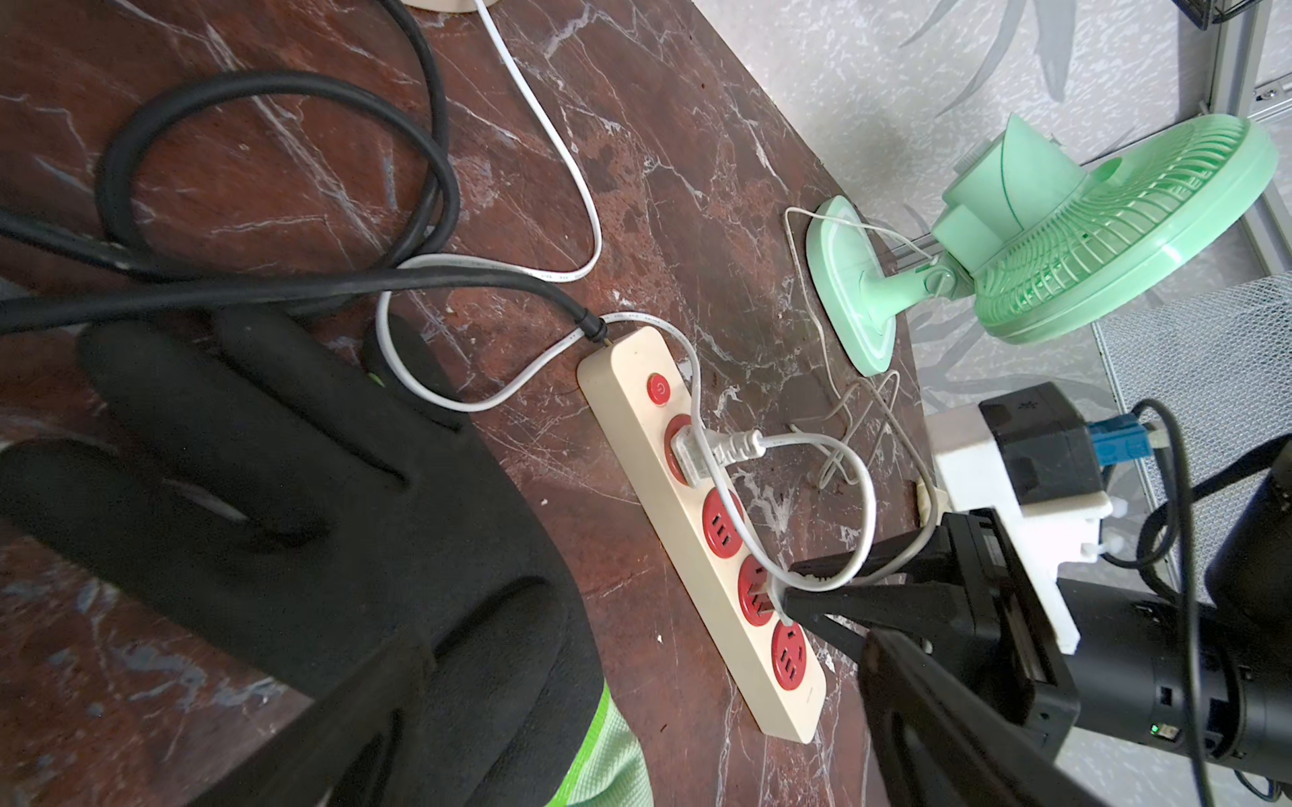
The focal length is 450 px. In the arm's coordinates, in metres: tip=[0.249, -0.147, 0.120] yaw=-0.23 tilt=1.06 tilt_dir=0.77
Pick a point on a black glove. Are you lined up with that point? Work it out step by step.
Black glove: pixel (280, 489)
Where the gripper would land if lowered straight down: (447, 626)
Error right in the picture ≈ -0.058 m
Error up in the picture ≈ 0.038 m
Picture right, in the arm's axes = (cos(yaw), sin(yaw)) = (cos(-0.23), sin(-0.23)) = (0.974, -0.228)
Picture up, in the arm's axes = (-sin(yaw), cos(yaw)) = (0.228, 0.974)
Move = error right * picture right + error up * picture up = -0.058 * (0.974, -0.228) + 0.038 * (0.228, 0.974) = (-0.048, 0.050) m
Goal = tip + move = (0.249, -0.147) + (-0.048, 0.050) = (0.201, -0.097) m
Distance to move = sqrt((-0.048)^2 + 0.050^2) = 0.069 m
Lined up (within 0.02 m)? 0.069 >= 0.02, so no
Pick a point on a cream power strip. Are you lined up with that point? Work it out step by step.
Cream power strip: pixel (630, 370)
Where the gripper would land if lowered straight down: (447, 626)
Error right in the picture ≈ 0.067 m
Error up in the picture ≈ 0.107 m
Picture right, in the arm's axes = (cos(yaw), sin(yaw)) = (cos(-0.23), sin(-0.23)) = (0.974, -0.228)
Picture up, in the arm's axes = (-sin(yaw), cos(yaw)) = (0.228, 0.974)
Move = error right * picture right + error up * picture up = 0.067 * (0.974, -0.228) + 0.107 * (0.228, 0.974) = (0.090, 0.089) m
Goal = tip + move = (0.249, -0.147) + (0.090, 0.089) = (0.339, -0.058) m
Distance to move = sqrt(0.090^2 + 0.089^2) = 0.127 m
Lined up (within 0.02 m)? 0.127 >= 0.02, so no
